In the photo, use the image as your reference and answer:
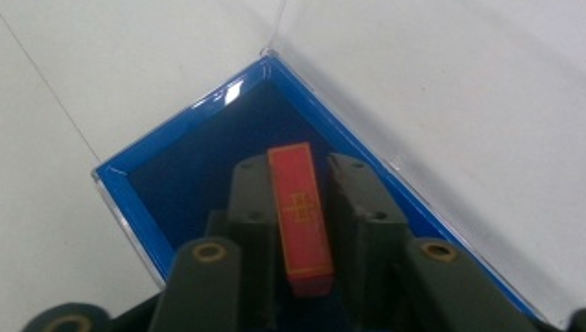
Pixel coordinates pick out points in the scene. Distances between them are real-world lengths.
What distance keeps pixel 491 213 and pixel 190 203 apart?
109 mm

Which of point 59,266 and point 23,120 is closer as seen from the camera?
point 59,266

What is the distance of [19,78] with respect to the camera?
0.180 meters

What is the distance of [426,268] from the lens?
0.216ft

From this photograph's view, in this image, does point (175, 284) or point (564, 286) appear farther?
point (564, 286)

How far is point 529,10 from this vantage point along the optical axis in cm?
19.0

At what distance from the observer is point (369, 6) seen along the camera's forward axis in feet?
0.634

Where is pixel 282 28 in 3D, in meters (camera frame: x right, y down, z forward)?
(-0.005, -0.065, 0.189)

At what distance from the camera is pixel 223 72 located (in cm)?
17.9

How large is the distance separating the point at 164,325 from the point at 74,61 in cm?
17.4

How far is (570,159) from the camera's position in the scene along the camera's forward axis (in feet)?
0.525

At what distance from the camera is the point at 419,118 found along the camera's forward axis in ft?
0.552

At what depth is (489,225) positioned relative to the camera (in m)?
0.150

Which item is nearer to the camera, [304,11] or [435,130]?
[435,130]

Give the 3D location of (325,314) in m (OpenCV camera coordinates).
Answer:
(0.010, 0.045, 0.123)

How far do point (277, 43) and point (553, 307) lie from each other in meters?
0.147

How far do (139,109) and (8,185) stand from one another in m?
0.062
